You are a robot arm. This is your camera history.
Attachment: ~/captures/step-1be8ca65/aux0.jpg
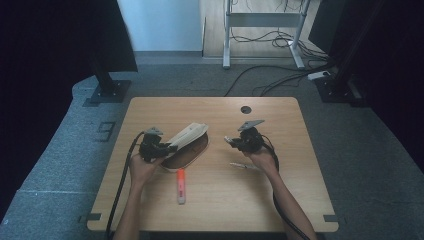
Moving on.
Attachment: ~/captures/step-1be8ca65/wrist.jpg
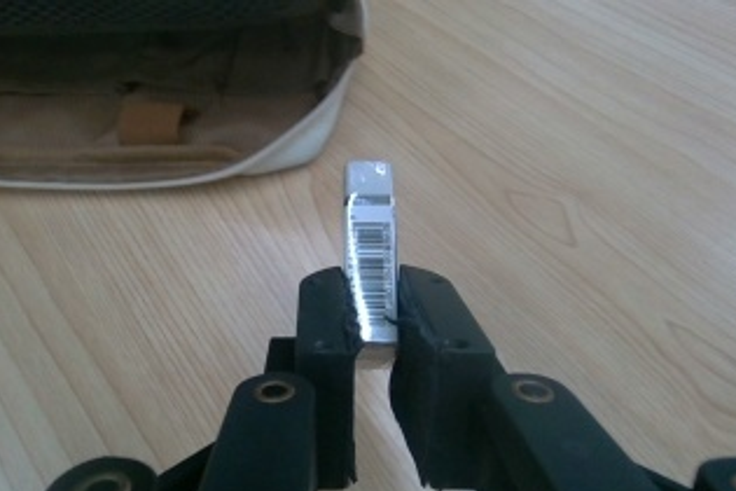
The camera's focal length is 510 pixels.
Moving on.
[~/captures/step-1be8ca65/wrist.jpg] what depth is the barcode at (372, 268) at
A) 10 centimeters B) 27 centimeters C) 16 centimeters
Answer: A) 10 centimeters
